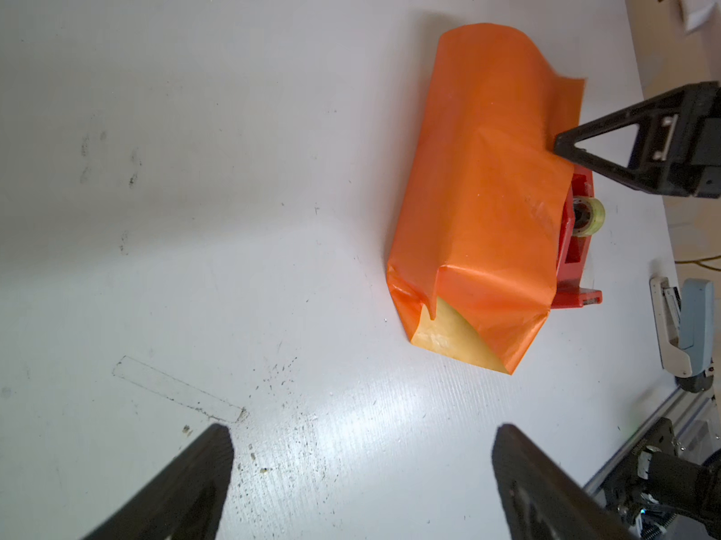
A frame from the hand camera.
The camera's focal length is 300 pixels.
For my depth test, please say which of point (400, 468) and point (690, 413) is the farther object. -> The more distant is point (690, 413).
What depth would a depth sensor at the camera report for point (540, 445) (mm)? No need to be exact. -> 361 mm.
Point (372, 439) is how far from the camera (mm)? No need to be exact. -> Roughly 266 mm.
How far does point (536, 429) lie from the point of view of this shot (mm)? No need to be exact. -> 359 mm or so.
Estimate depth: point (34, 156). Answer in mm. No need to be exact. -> 184 mm, roughly.
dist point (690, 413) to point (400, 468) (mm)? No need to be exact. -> About 612 mm apart.
